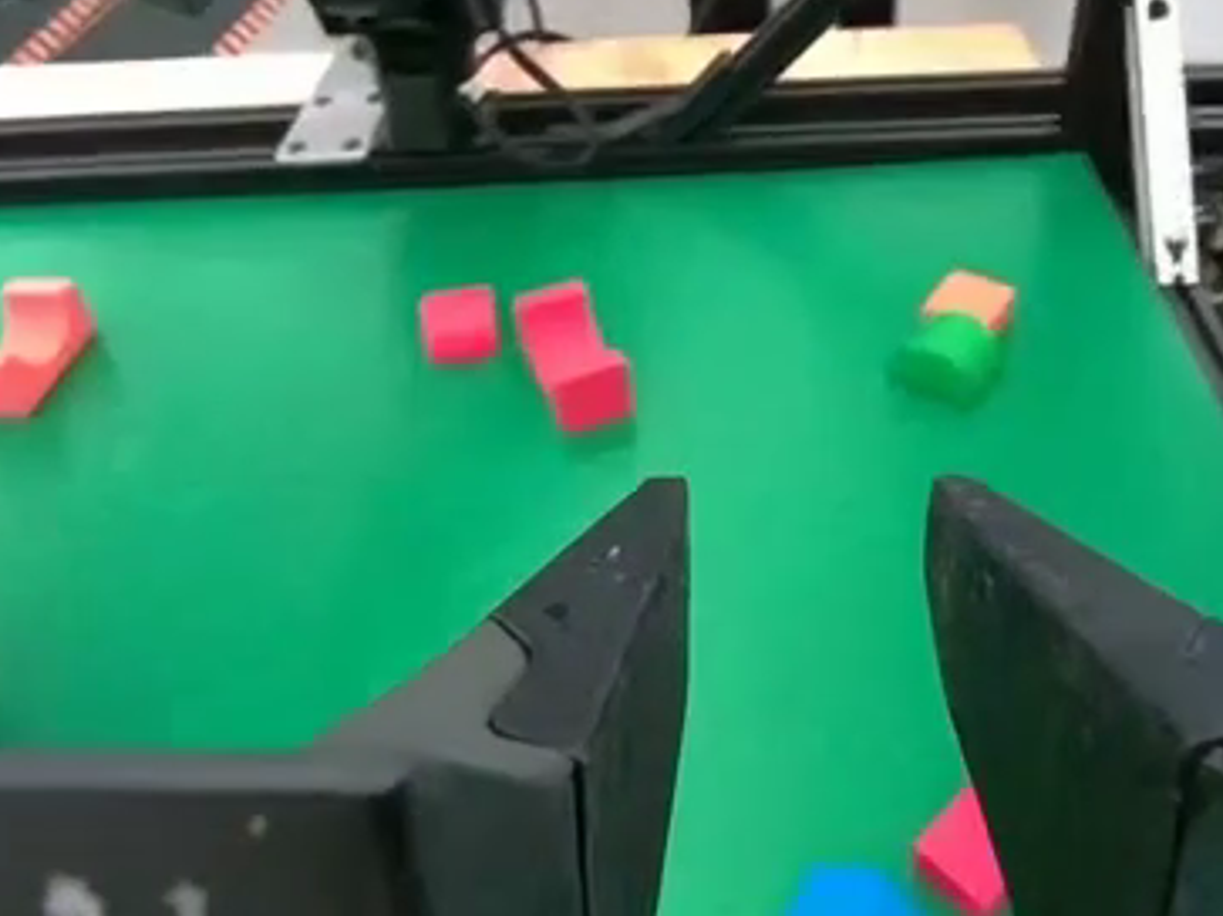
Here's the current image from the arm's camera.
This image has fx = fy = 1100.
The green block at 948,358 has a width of 3.7 centimeters.
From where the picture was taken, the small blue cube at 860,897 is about 29.2 centimeters away.
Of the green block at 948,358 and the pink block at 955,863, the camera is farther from the green block.
